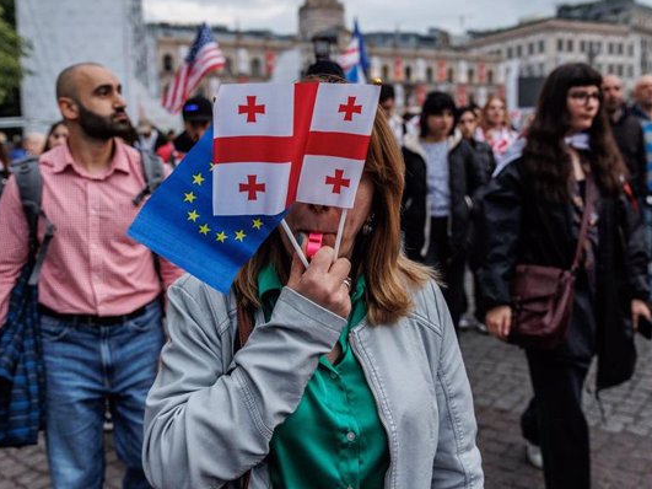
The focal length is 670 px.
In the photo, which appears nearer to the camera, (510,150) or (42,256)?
(42,256)

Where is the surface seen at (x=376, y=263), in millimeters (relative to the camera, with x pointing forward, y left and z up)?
(1590, -118, -45)

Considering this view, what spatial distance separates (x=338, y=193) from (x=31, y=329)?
1785 millimetres

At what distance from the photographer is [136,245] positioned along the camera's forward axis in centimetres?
279

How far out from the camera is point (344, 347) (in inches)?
59.3

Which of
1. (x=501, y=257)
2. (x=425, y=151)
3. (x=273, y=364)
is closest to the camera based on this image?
(x=273, y=364)

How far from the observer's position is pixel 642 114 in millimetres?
7253

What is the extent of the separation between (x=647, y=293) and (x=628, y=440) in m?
1.44

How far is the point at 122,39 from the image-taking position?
22.8m

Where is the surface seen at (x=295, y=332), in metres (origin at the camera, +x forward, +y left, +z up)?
(1.29, 0.06, -0.17)

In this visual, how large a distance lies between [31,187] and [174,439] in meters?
1.69

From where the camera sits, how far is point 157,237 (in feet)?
4.52

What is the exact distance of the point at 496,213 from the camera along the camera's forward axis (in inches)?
124

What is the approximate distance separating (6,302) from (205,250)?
65.3 inches

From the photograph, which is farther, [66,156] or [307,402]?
[66,156]

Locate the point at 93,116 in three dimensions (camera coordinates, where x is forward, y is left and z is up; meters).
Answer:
(2.73, 0.96, 0.53)

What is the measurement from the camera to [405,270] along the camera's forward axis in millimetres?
1670

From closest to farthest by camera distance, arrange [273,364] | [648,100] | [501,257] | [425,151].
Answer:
1. [273,364]
2. [501,257]
3. [425,151]
4. [648,100]

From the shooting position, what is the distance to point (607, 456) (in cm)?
398

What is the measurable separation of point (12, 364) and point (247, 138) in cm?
172

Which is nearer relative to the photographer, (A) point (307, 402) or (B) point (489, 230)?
(A) point (307, 402)

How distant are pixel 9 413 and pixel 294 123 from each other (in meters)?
1.89

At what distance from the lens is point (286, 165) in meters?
1.36
